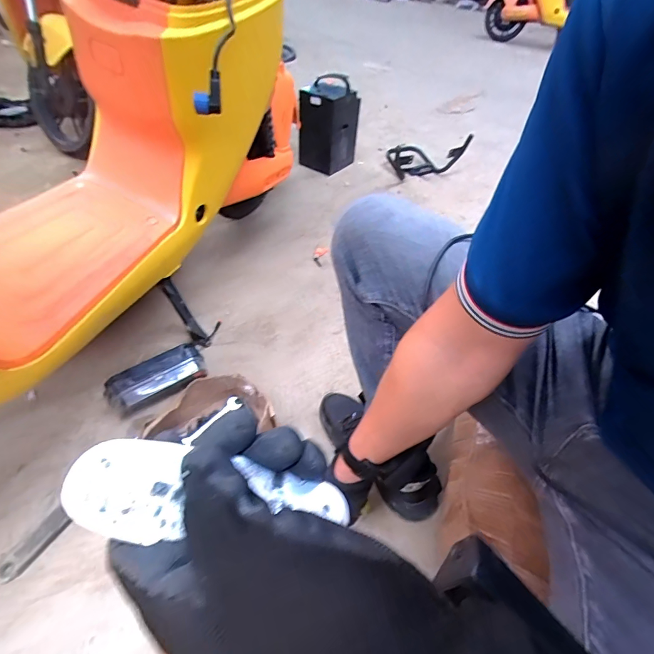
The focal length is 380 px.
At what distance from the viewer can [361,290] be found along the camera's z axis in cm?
45.8

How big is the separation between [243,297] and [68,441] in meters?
0.48

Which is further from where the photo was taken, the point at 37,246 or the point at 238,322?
the point at 238,322

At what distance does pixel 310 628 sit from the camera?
0.358ft

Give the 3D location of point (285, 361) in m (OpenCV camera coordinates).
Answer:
(-0.093, 0.079, 0.858)

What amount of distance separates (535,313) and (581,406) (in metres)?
0.15

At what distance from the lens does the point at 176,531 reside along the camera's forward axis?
148 mm

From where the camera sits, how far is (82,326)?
0.60m

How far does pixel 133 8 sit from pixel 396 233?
551 mm

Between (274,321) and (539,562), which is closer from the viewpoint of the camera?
(539,562)

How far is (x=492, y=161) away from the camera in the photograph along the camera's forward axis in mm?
1609

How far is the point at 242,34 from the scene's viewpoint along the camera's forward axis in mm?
611

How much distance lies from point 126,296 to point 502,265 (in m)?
0.65

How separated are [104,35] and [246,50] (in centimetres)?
21.3

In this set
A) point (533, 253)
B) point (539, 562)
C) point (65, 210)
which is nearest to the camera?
point (533, 253)

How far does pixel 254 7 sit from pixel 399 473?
778 mm

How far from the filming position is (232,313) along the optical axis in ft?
3.09

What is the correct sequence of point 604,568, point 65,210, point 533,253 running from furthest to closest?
point 65,210 → point 604,568 → point 533,253

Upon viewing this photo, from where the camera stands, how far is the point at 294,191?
1400 mm

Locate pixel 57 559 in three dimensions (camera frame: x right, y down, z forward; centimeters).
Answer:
(-40.4, 34.8, 56.6)

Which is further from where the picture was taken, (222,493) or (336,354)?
(336,354)

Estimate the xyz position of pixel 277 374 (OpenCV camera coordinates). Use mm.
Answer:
(-109, 103, 826)

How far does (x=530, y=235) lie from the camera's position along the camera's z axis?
0.24 meters
